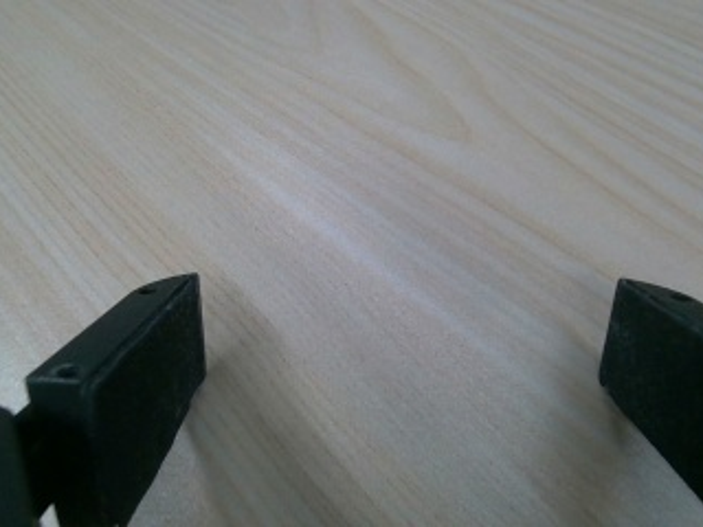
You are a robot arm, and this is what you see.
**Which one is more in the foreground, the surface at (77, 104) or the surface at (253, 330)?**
surface at (253, 330)

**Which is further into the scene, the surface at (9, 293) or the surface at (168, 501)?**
surface at (9, 293)

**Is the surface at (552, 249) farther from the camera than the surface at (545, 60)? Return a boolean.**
False

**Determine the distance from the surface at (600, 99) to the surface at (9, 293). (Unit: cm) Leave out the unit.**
16.5

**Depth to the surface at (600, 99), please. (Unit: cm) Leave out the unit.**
14.0

